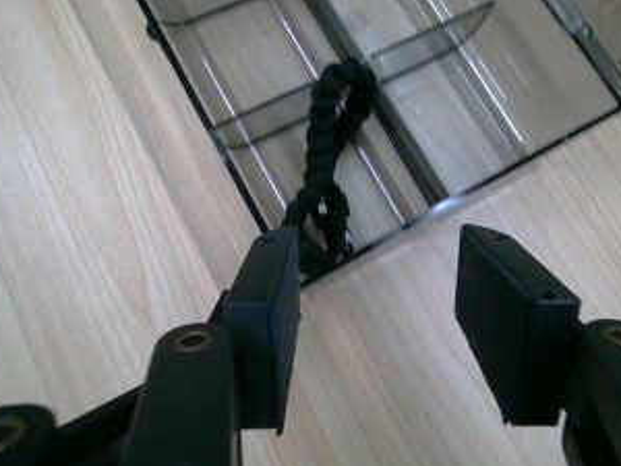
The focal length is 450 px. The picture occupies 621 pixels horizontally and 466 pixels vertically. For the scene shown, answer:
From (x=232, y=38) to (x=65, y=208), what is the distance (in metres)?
0.09

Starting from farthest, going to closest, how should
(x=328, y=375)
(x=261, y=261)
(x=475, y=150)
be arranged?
(x=475, y=150)
(x=328, y=375)
(x=261, y=261)

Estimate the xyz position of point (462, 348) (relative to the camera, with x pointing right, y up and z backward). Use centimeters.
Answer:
(5.8, -4.4, -16.8)

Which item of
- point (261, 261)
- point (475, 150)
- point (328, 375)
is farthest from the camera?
point (475, 150)

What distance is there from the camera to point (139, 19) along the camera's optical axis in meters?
0.19

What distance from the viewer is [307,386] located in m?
0.16

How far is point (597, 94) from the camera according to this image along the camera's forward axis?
0.20m

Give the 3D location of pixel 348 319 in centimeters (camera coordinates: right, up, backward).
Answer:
(1.5, -3.3, -16.8)

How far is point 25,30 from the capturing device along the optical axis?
7.31 inches

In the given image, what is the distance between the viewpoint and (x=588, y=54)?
0.20 m

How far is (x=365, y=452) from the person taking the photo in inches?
6.23

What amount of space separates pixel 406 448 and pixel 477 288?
9.6 cm

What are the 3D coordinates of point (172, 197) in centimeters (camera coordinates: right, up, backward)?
(-5.2, 1.3, -17.5)

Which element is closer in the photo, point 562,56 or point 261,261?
point 261,261

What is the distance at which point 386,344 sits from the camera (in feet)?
0.55

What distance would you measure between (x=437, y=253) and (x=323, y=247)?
4.6 centimetres

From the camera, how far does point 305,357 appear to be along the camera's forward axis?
16.4 cm

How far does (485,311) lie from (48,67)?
0.19 metres

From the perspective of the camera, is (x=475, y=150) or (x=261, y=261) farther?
(x=475, y=150)

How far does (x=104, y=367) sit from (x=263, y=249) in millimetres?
103

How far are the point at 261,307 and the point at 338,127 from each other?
0.12 meters

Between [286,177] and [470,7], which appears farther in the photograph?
[470,7]

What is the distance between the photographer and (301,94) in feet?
0.55
